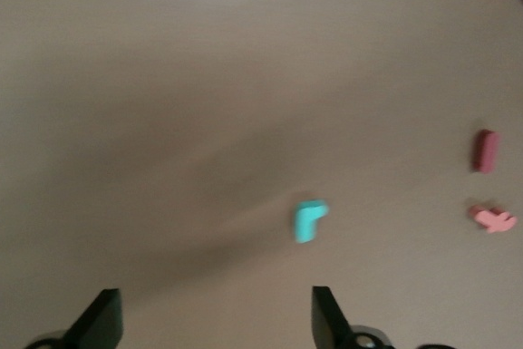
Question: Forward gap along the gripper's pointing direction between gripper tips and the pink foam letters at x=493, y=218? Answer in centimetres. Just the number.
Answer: 7.8

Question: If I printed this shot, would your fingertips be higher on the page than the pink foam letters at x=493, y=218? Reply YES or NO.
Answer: NO

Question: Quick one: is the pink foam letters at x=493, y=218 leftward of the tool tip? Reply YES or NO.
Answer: NO

